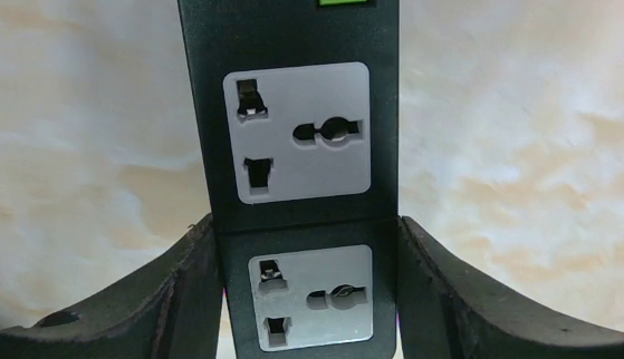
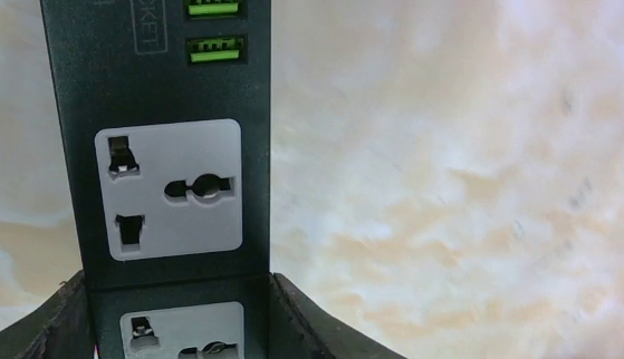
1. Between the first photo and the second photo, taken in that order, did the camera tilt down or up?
Up
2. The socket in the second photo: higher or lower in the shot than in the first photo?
Lower
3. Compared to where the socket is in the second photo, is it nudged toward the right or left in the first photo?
Right
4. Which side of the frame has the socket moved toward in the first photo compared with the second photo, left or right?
Right
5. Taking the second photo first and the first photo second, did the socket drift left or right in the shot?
Right
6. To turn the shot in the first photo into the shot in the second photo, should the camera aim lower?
No
